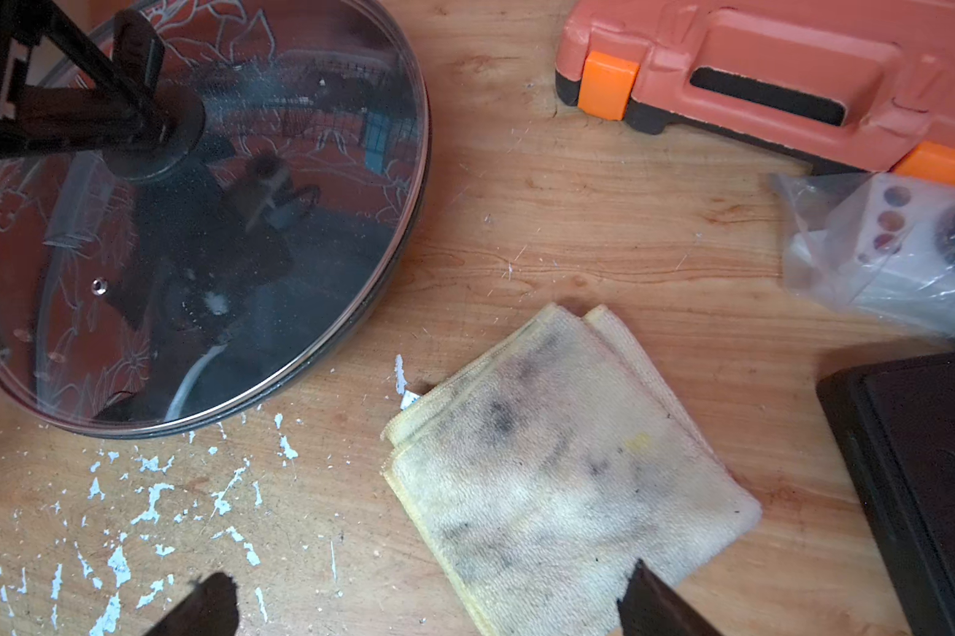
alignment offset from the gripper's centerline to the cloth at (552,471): Right by 7 cm; down by 8 cm.
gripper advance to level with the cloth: 13 cm.
